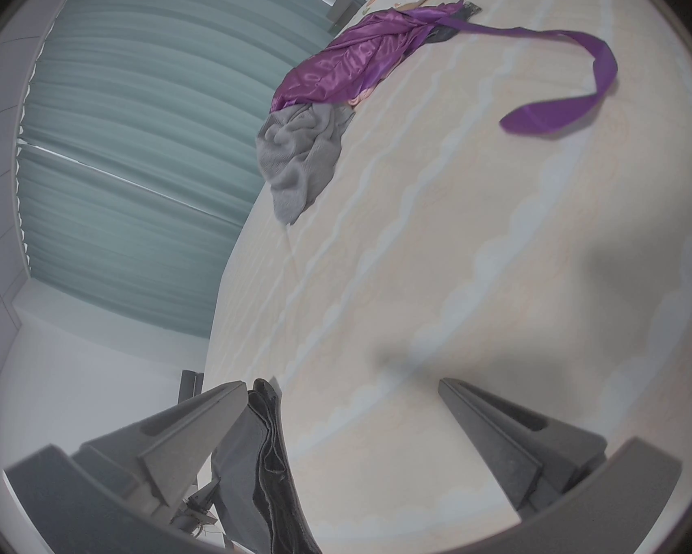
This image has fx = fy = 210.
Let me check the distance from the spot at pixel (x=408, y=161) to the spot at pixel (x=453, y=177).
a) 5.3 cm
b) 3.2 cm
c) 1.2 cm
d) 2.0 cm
a
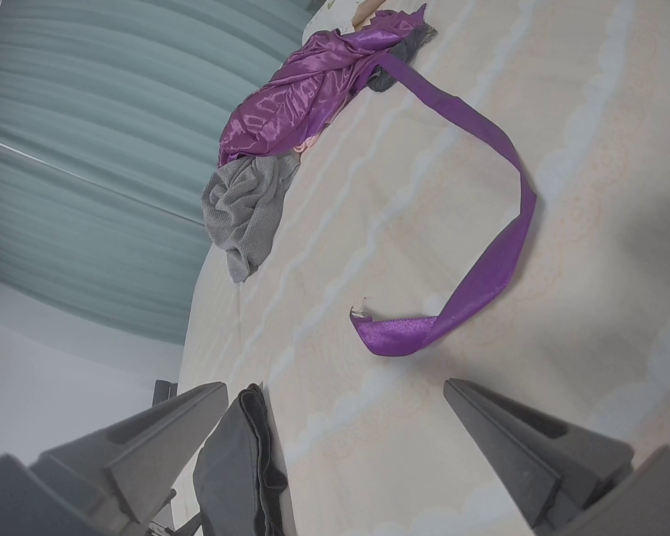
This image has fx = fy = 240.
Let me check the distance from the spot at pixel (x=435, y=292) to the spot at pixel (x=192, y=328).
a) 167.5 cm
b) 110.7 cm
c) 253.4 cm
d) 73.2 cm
b
